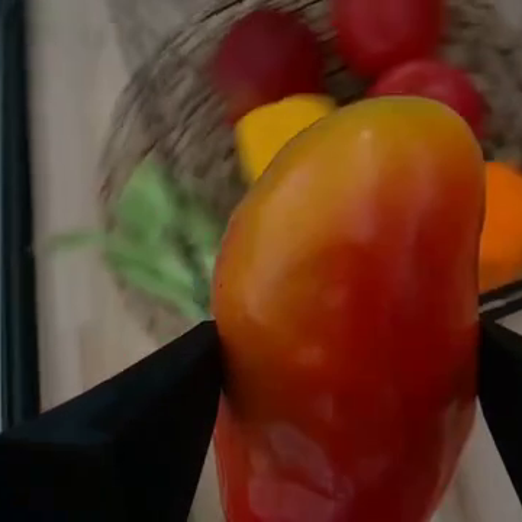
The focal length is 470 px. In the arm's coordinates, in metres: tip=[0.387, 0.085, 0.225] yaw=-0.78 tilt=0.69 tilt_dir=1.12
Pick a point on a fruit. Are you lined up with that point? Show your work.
Fruit: pixel (350, 303)
Going straight down, the gripper lands at: (355, 347)
Offset right in the picture ~ 0.004 m
Offset up in the picture ~ 0.005 m
Picture right, in the arm's axes = (cos(yaw), sin(yaw)) = (cos(-0.78), sin(-0.78)) = (0.711, -0.703)
Picture up, in the arm's axes = (-sin(yaw), cos(yaw)) = (0.703, 0.711)
Move = offset right * picture right + offset up * picture up = 0.004 * (0.711, -0.703) + 0.005 * (0.703, 0.711) = (0.006, 0.001) m
Target = tip + move = (0.387, 0.085) + (0.006, 0.001) = (0.393, 0.086) m
Length of the move = sqrt(0.006**2 + 0.001**2) = 0.006 m
Lined up (within 0.02 m)? 0.006 < 0.02, so yes
